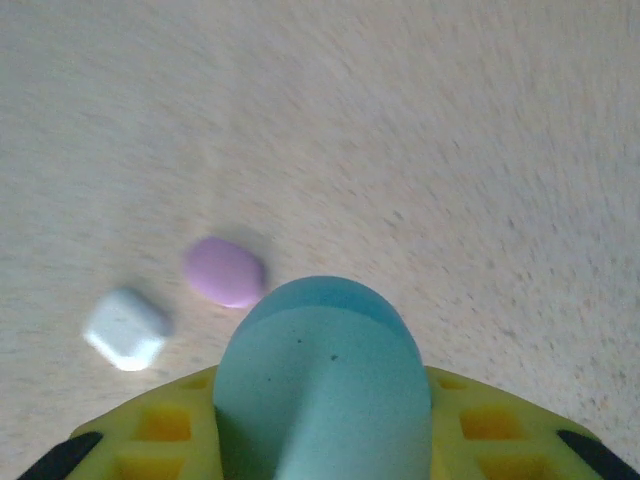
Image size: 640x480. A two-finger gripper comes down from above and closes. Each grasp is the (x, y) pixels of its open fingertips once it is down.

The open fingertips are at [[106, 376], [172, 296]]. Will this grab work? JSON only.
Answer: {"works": true}

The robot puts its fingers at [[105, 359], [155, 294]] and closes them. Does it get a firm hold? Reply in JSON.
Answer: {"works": true}

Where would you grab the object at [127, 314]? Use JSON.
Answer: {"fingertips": [[103, 363], [159, 292]]}

